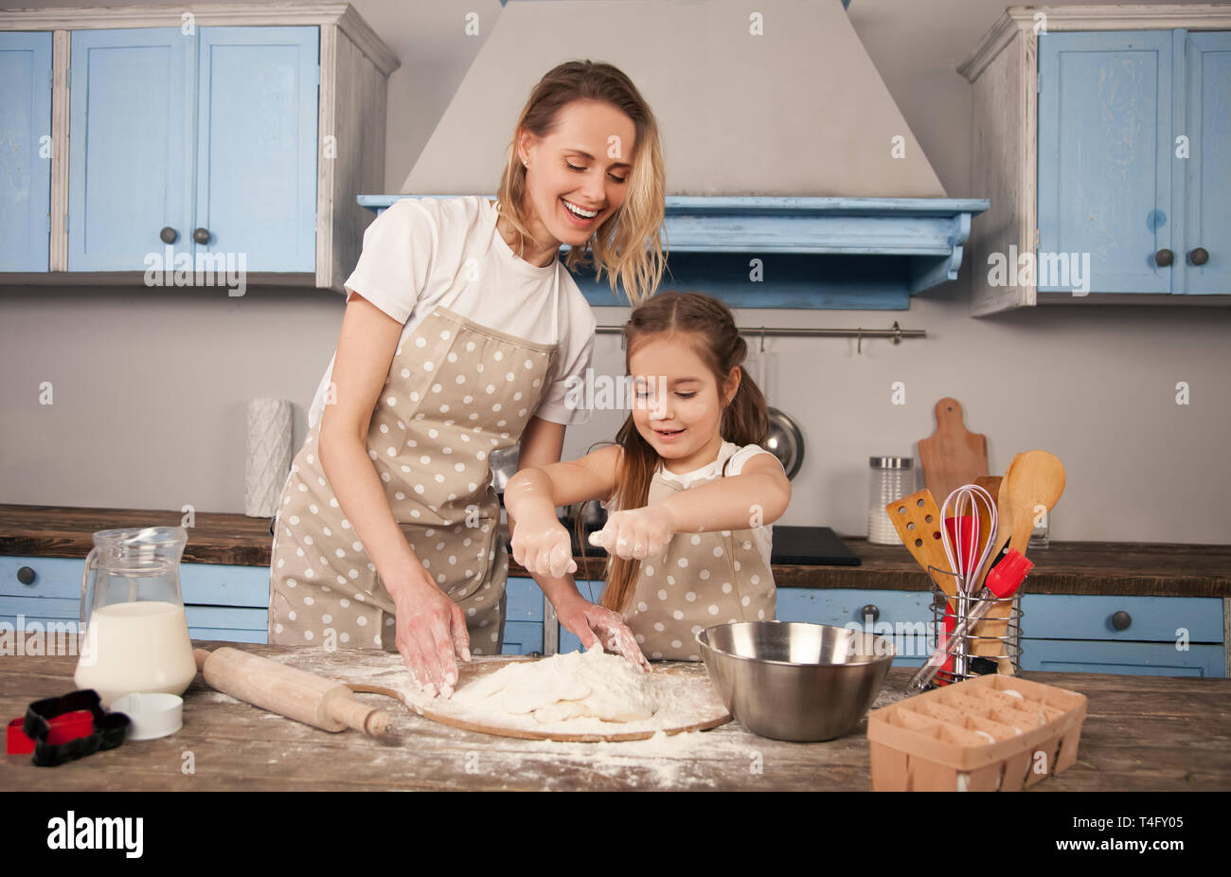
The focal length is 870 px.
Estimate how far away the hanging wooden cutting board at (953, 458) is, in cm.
253.3
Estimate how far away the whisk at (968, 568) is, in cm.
97.3
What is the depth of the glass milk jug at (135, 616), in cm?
89.7
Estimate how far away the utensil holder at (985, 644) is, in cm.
95.6
